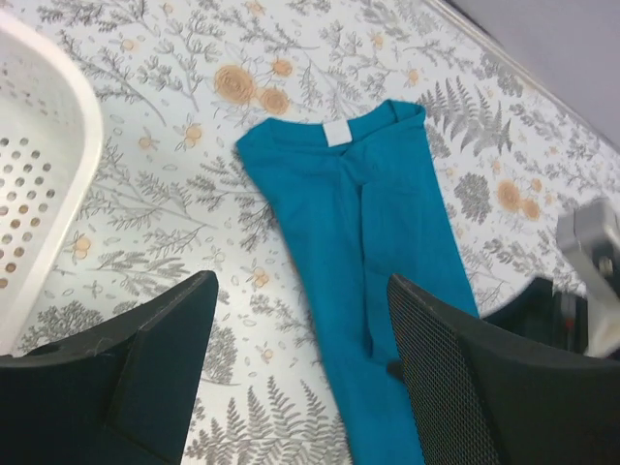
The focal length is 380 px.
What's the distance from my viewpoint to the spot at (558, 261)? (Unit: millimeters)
492 mm
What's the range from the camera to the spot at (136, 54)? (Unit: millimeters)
330 mm
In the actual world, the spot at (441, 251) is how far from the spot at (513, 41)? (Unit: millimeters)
344 mm
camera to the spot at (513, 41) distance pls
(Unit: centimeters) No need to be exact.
53 cm
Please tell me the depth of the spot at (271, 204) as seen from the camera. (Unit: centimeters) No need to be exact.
35 cm
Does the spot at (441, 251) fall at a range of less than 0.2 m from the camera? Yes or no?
No
